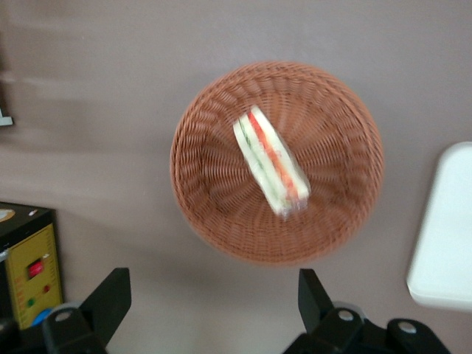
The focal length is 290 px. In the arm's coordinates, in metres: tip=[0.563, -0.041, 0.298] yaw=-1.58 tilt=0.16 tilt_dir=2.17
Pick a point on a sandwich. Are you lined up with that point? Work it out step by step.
Sandwich: at (270, 162)
Where the gripper would land: (253, 165)
Offset right in the picture ≈ 0.027 m
Offset up in the picture ≈ 0.024 m
Picture right, in the arm's axes = (cos(yaw), sin(yaw)) = (cos(-1.58), sin(-1.58)) = (-0.009, -1.000)
Picture up, in the arm's axes = (-sin(yaw), cos(yaw)) = (1.000, -0.009)
Move = offset right * picture right + offset up * picture up = 0.027 * (-0.009, -1.000) + 0.024 * (1.000, -0.009) = (0.024, -0.027) m
Target = tip + move = (0.563, -0.041) + (0.024, -0.027) = (0.587, -0.068) m
Distance to move = sqrt(0.024^2 + (-0.027)^2) = 0.036 m
Lined up (within 0.02 m)? 0.036 >= 0.02, so no
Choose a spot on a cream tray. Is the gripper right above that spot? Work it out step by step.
Cream tray: at (446, 228)
Where the gripper would land: (253, 165)
Offset right in the picture ≈ 0.304 m
Offset up in the picture ≈ -0.097 m
Picture right, in the arm's axes = (cos(yaw), sin(yaw)) = (cos(-1.58), sin(-1.58)) = (-0.009, -1.000)
Picture up, in the arm's axes = (-sin(yaw), cos(yaw)) = (1.000, -0.009)
Move = offset right * picture right + offset up * picture up = 0.304 * (-0.009, -1.000) + (-0.097) * (1.000, -0.009) = (-0.100, -0.303) m
Target = tip + move = (0.563, -0.041) + (-0.100, -0.303) = (0.463, -0.344) m
Distance to move = sqrt((-0.100)^2 + (-0.303)^2) = 0.319 m
Lined up (within 0.02 m)? 0.319 >= 0.02, so no
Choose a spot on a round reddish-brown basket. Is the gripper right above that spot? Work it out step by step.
Round reddish-brown basket: at (199, 206)
Where the gripper would land: (253, 165)
Offset right in the picture ≈ -0.081 m
Offset up in the picture ≈ -0.060 m
Picture right, in the arm's axes = (cos(yaw), sin(yaw)) = (cos(-1.58), sin(-1.58)) = (-0.009, -1.000)
Picture up, in the arm's axes = (-sin(yaw), cos(yaw)) = (1.000, -0.009)
Move = offset right * picture right + offset up * picture up = -0.081 * (-0.009, -1.000) + (-0.060) * (1.000, -0.009) = (-0.059, 0.082) m
Target = tip + move = (0.563, -0.041) + (-0.059, 0.082) = (0.504, 0.041) m
Distance to move = sqrt((-0.059)^2 + 0.082^2) = 0.101 m
Lined up (within 0.02 m)? 0.101 >= 0.02, so no
